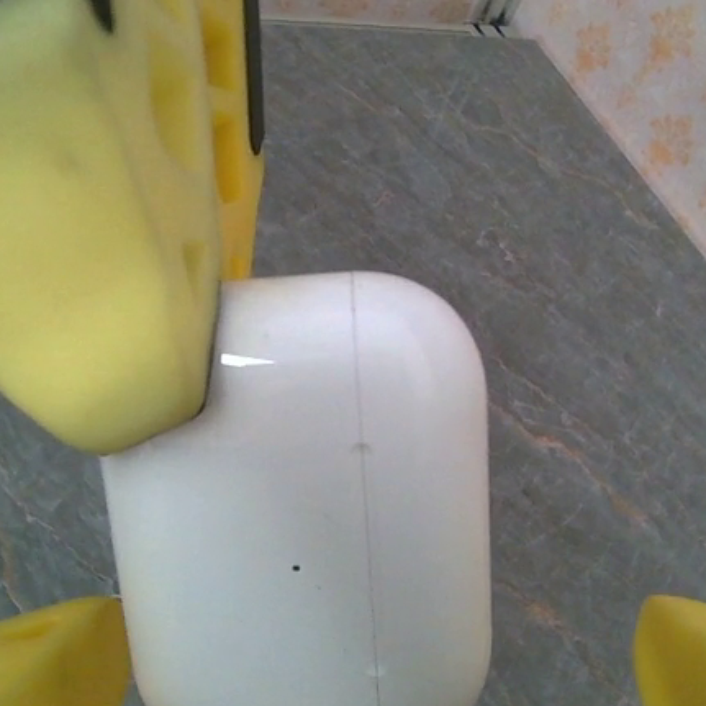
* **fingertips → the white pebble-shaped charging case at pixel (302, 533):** 1.3 in.
